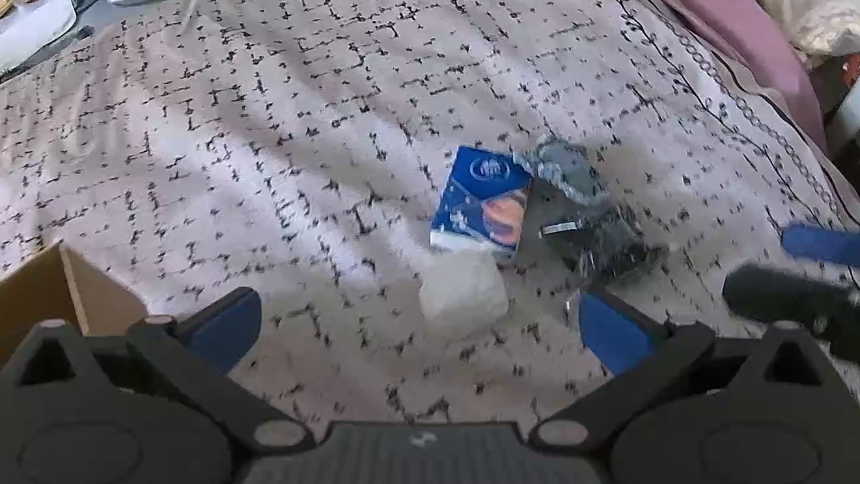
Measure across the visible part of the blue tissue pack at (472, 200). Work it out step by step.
Actual size ≈ 5.1 cm
Edges: (442, 195), (525, 211)
Apparent size = √((525 − 442)² + (211 − 195)²) = 85 px
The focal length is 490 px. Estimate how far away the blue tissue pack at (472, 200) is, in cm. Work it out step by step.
Depth = focal length × actual size / apparent size = 490 × 5.1 / 85 = 29.4 cm
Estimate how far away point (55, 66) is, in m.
0.394
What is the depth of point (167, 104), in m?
0.368
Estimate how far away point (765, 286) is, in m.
0.124
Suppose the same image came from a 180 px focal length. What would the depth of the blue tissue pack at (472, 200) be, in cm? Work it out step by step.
Depth = focal length × actual size / apparent size = 180 × 5.1 / 85 = 10.8 cm
